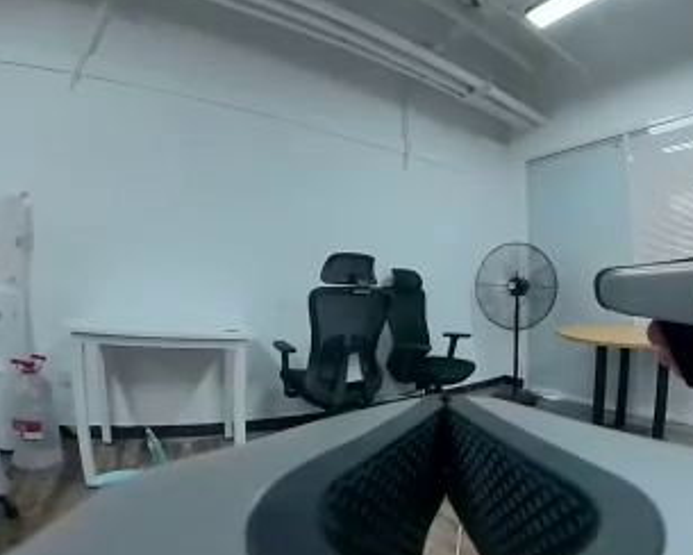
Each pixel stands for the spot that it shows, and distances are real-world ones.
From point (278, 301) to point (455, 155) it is 1.98 m.
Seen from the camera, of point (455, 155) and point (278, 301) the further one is point (455, 155).
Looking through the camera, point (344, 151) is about 2.44 m away.
